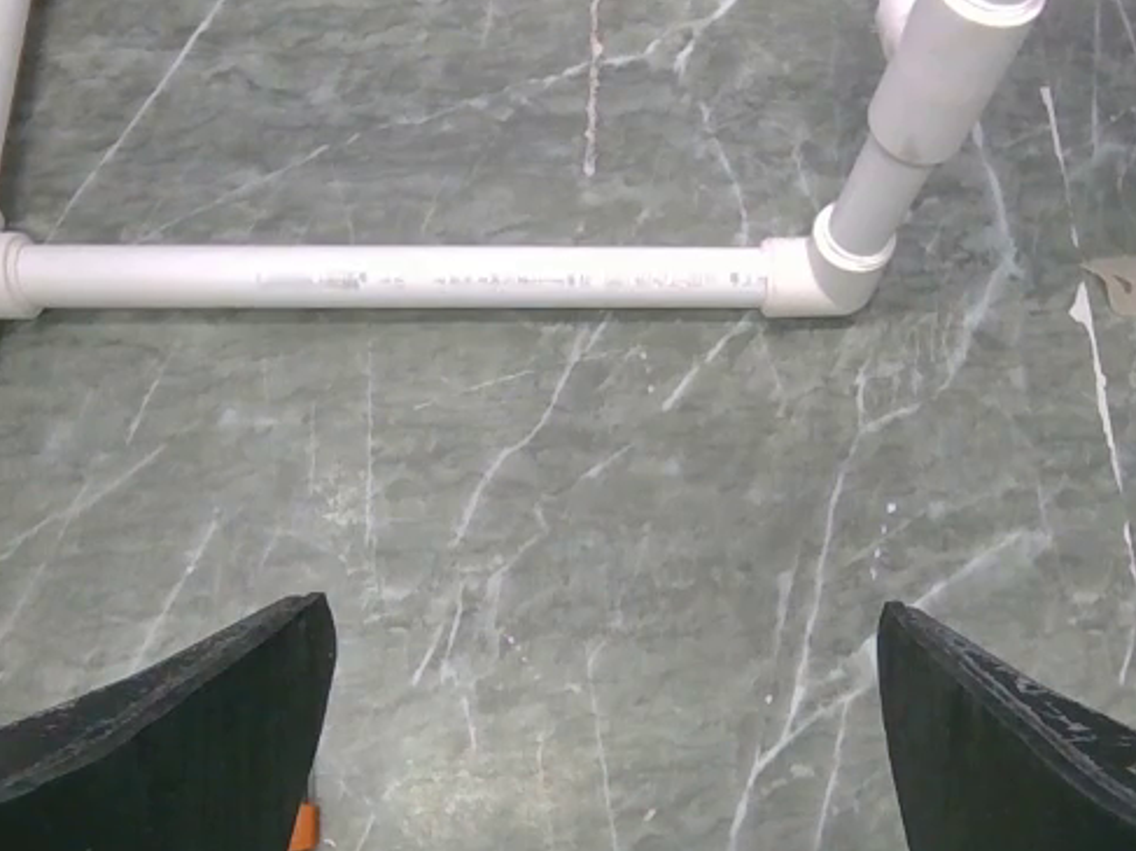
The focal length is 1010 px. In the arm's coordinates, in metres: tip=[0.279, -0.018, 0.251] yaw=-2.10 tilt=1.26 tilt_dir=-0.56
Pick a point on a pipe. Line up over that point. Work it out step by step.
Pipe: at (66, 276)
Where the gripper would land: (576, 789)
Gap right in the picture ≈ -0.210 m
Gap up in the picture ≈ 0.190 m
Picture right, in the arm's axes = (cos(yaw), sin(yaw)) = (cos(-2.10), sin(-2.10)) = (-0.505, -0.863)
Picture up, in the arm's axes = (-sin(yaw), cos(yaw)) = (0.863, -0.505)
Move = gap right × picture right + gap up × picture up = -0.210 × (-0.505, -0.863) + 0.190 × (0.863, -0.505) = (0.270, 0.085) m
Target = tip + move = (0.279, -0.018) + (0.270, 0.085) = (0.549, 0.067) m
Distance to move = √(0.270² + 0.085²) = 0.283 m
Lined up to begin with (within 0.02 m)? 0.283 ≥ 0.02, so no
